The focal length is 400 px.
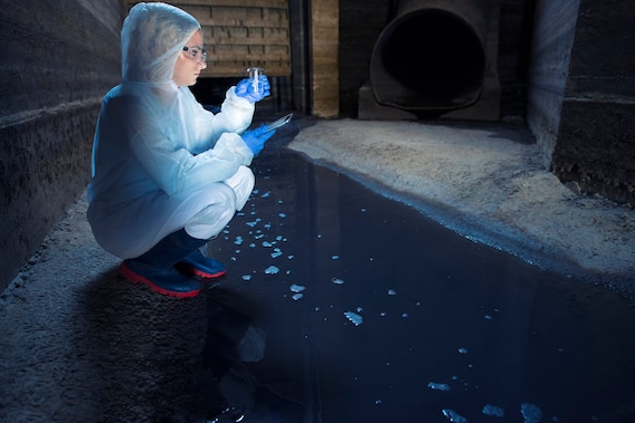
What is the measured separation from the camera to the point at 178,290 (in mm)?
1765

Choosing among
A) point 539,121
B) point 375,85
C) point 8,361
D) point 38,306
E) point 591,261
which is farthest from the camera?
point 375,85

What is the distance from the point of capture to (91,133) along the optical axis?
3446 millimetres

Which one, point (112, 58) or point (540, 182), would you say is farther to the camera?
point (112, 58)

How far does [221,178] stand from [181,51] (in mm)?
517

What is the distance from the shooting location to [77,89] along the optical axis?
10.1ft

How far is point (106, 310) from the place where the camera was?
1.61 meters

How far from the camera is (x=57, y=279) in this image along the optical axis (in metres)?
1.81

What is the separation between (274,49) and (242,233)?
6232mm

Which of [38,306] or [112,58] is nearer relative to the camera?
[38,306]

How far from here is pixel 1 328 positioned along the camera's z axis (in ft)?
4.72

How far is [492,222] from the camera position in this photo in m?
2.56

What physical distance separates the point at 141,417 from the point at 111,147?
0.94m

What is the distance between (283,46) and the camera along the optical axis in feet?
25.8

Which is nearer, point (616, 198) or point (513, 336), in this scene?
point (513, 336)

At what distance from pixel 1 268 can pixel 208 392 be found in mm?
1048

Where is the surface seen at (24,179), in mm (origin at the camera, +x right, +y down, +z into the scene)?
(-1402, -155, 1904)

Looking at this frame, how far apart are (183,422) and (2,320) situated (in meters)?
0.87

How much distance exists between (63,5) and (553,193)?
3.65m

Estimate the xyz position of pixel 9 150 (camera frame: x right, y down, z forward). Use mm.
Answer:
(-1364, -273, 1763)

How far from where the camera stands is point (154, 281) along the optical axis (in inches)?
69.3

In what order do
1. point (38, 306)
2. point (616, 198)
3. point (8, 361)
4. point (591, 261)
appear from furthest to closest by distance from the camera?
point (616, 198) → point (591, 261) → point (38, 306) → point (8, 361)

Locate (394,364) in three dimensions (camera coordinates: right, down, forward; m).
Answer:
(0.27, 0.53, 1.38)
